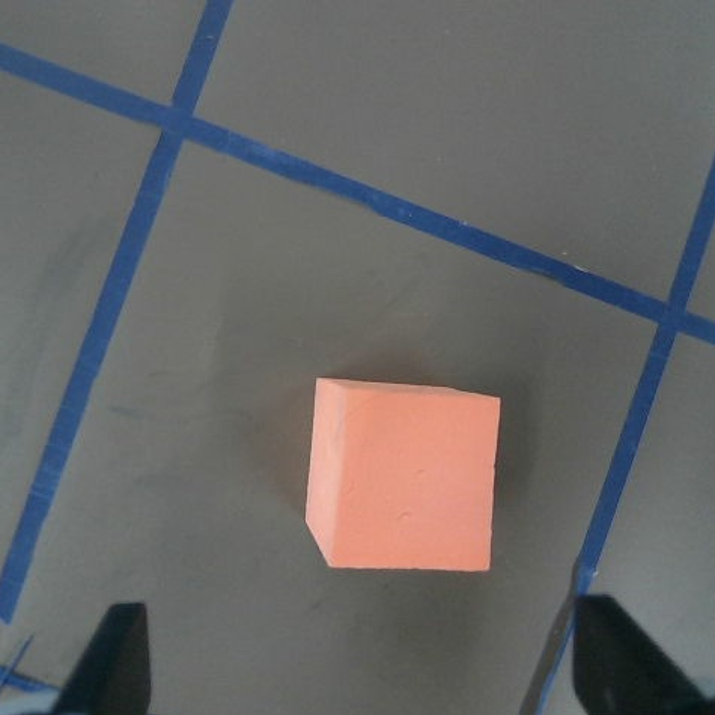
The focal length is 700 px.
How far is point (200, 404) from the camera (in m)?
0.292
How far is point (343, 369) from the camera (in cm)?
29.8
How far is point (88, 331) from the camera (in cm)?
28.4
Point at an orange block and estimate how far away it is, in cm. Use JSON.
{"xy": [402, 455], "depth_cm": 24.3}
